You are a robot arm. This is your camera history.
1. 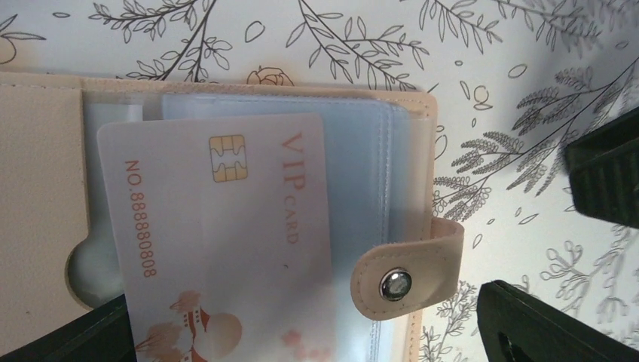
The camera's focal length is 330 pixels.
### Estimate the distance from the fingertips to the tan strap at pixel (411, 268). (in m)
Approximately 0.026 meters

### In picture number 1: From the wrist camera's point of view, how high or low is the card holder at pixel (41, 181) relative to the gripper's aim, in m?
Up by 0.037 meters

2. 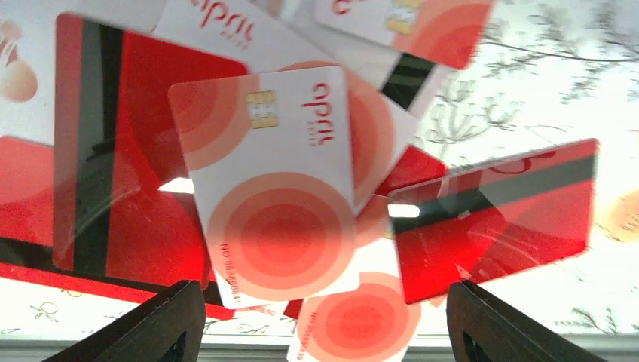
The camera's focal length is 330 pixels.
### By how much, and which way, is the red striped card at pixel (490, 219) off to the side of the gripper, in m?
Right by 0.066 meters

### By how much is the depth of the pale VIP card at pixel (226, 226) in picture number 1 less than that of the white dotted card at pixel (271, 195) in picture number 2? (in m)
0.035 meters

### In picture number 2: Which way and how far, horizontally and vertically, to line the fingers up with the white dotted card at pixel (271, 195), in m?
Left by 0.020 meters, up by 0.018 meters

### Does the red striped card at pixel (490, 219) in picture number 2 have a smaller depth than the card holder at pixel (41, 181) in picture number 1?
No

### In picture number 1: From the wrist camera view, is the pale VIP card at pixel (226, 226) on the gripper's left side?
Yes

